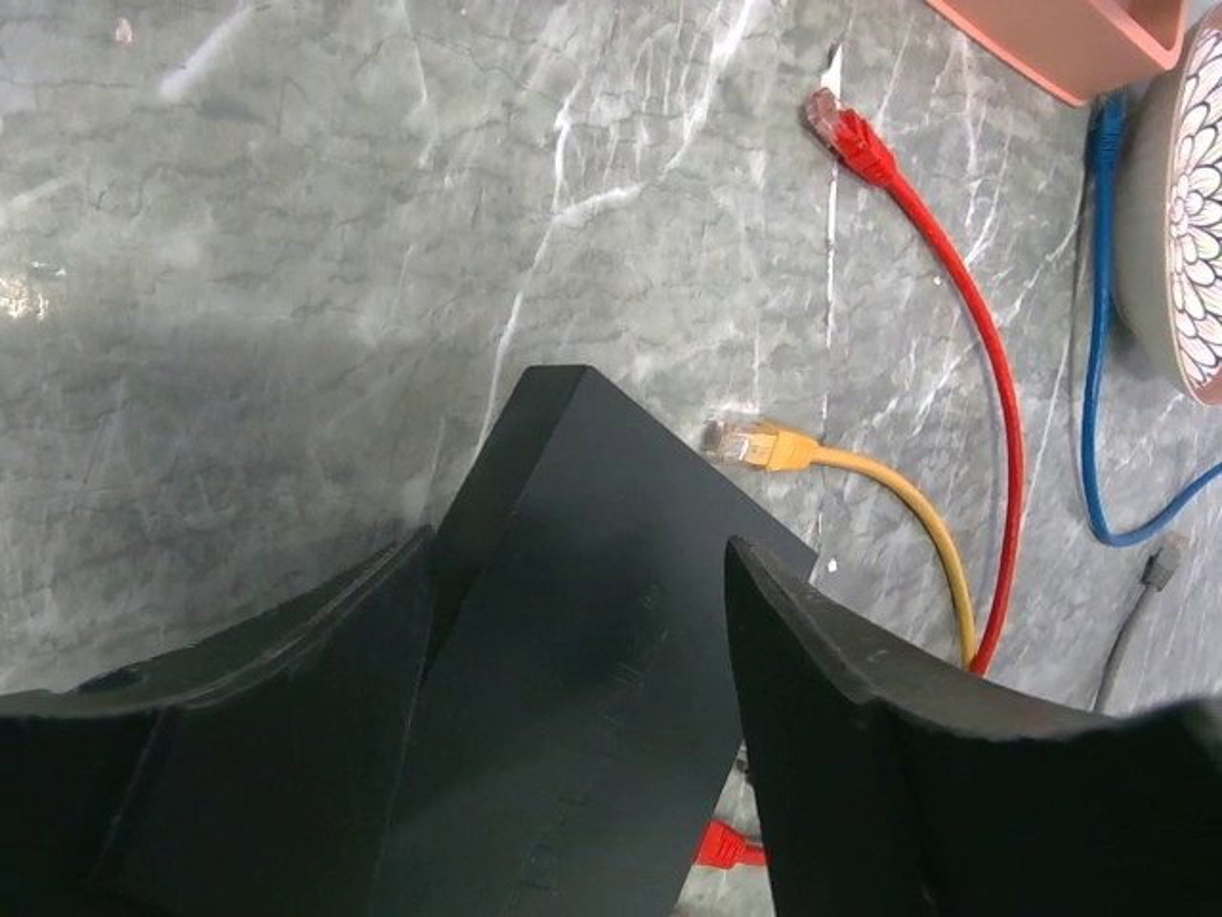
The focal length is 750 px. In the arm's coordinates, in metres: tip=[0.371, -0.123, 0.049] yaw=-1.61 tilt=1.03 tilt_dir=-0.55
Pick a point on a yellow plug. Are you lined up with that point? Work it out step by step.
Yellow plug: at (760, 444)
Spot straight below the gripper: (548, 545)
Error right in the picture ≈ 0.082 m
Error up in the picture ≈ 0.021 m
Picture right, in the arm's axes = (cos(yaw), sin(yaw)) = (cos(-1.61), sin(-1.61)) = (-0.039, -0.999)
Picture up, in the arm's axes = (-sin(yaw), cos(yaw)) = (0.999, -0.039)
Move = error right * picture right + error up * picture up = 0.082 * (-0.039, -0.999) + 0.021 * (0.999, -0.039) = (0.018, -0.083) m
Goal = tip + move = (0.371, -0.123) + (0.018, -0.083) = (0.389, -0.206) m
Distance to move = sqrt(0.018^2 + (-0.083)^2) = 0.085 m
Lined up (within 0.02 m)? 0.085 >= 0.02, so no
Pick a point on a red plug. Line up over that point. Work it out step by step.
Red plug: at (722, 849)
Spot straight below the gripper: (548, 545)
Error right in the picture ≈ 0.076 m
Error up in the picture ≈ -0.101 m
Picture right, in the arm's axes = (cos(yaw), sin(yaw)) = (cos(-1.61), sin(-1.61)) = (-0.039, -0.999)
Picture up, in the arm's axes = (-sin(yaw), cos(yaw)) = (0.999, -0.039)
Move = error right * picture right + error up * picture up = 0.076 * (-0.039, -0.999) + (-0.101) * (0.999, -0.039) = (-0.104, -0.072) m
Goal = tip + move = (0.371, -0.123) + (-0.104, -0.072) = (0.267, -0.195) m
Distance to move = sqrt((-0.104)^2 + (-0.072)^2) = 0.126 m
Lined up before the move (within 0.02 m)? 0.126 >= 0.02, so no
